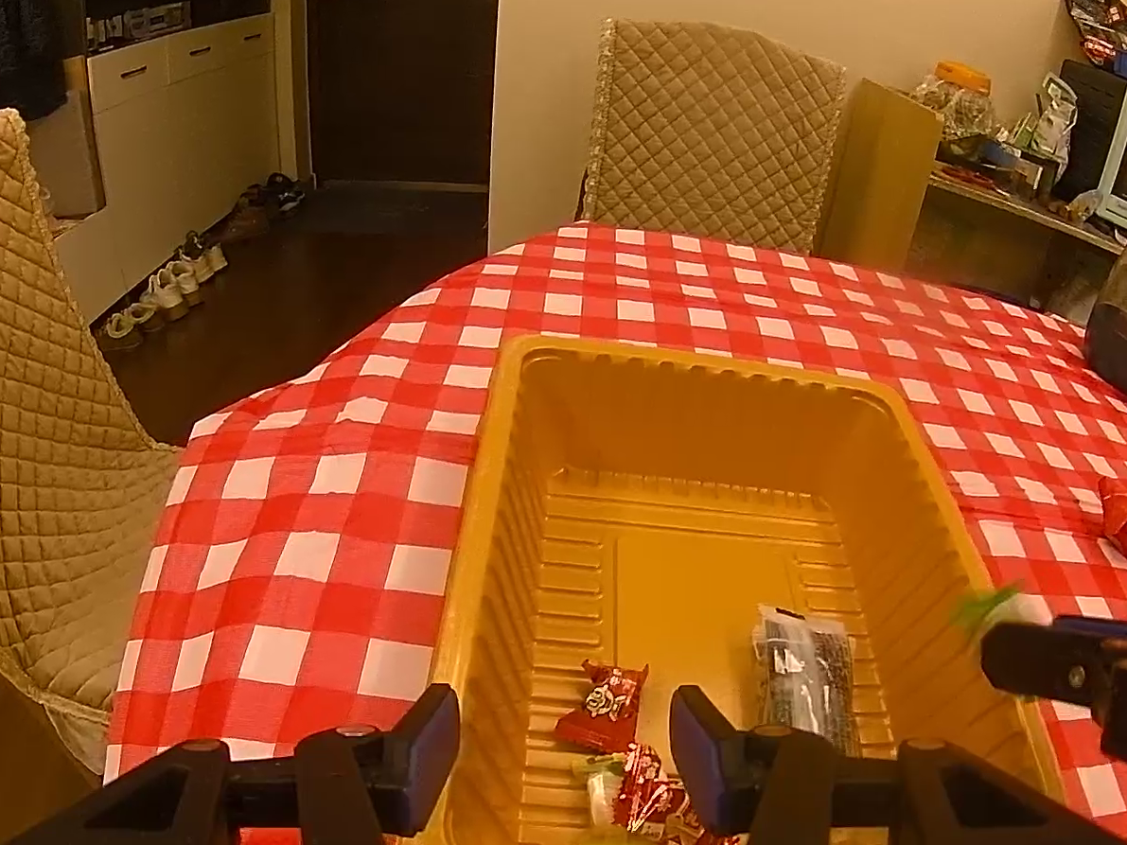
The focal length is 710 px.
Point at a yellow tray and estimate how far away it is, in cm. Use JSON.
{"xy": [645, 499], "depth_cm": 36.2}
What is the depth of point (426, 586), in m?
0.311
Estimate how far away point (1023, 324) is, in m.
0.622
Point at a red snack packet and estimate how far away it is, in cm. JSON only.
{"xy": [1124, 524], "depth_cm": 35.4}
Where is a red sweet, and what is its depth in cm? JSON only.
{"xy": [604, 725], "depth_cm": 25.7}
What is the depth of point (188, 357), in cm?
180.2
